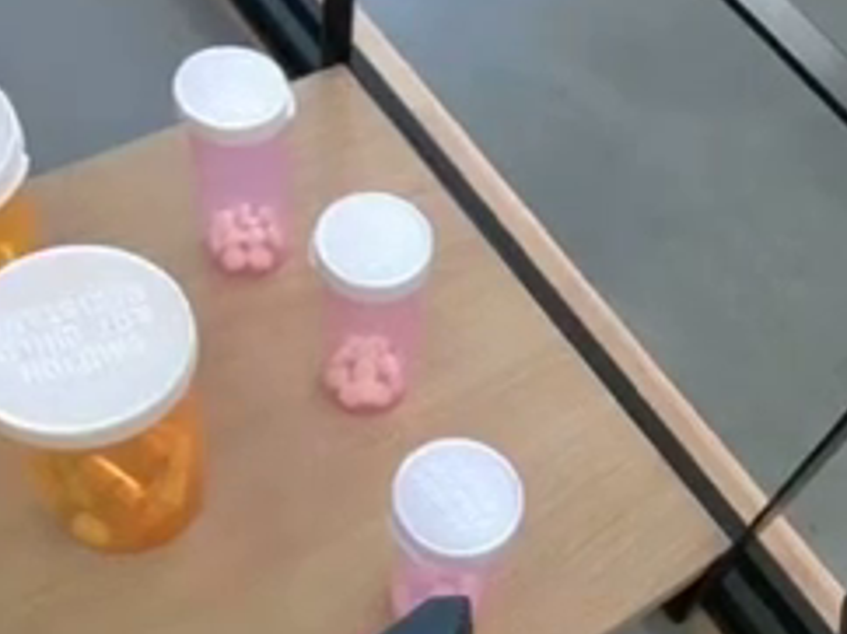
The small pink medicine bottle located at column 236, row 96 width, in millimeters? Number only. 22
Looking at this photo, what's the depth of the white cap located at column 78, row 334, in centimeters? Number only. 22.5
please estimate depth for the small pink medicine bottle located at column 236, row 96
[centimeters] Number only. 26.5
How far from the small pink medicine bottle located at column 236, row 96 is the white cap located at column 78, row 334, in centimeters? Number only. 7.5
